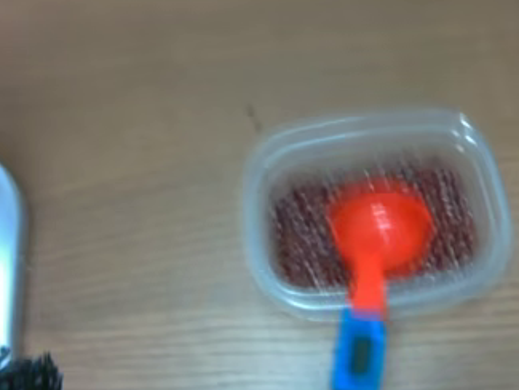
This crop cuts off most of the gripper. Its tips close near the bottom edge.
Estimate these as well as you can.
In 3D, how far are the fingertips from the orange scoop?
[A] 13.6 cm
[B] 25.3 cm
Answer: B
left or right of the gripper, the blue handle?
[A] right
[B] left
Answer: A
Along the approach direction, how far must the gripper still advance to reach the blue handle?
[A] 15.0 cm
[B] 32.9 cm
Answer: A
